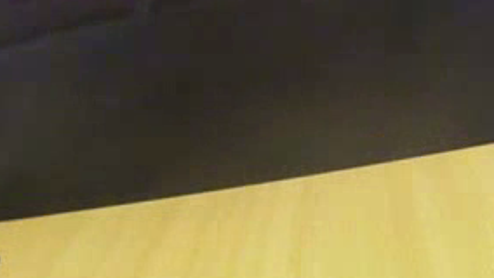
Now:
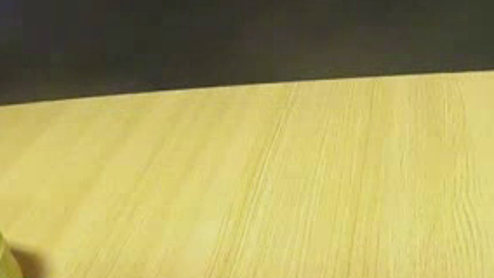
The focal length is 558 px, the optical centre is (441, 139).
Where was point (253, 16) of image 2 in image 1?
[272, 112]
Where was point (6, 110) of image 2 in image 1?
[33, 221]
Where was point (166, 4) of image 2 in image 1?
[187, 106]
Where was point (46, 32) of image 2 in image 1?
[66, 138]
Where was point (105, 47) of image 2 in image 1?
[128, 151]
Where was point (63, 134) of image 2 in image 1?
[95, 237]
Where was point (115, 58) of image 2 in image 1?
[139, 160]
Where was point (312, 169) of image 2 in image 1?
[356, 248]
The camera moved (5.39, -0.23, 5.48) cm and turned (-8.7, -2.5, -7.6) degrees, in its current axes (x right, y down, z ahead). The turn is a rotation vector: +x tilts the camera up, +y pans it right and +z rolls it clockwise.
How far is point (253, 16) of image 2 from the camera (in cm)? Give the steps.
Same point in image 1: (272, 112)
Lens distortion: too large to triangulate
Depth by eye ≈ 62.8 cm
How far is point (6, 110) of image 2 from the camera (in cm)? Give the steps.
Same point in image 1: (33, 221)
Lens distortion: too large to triangulate
Depth by eye ≈ 70.1 cm
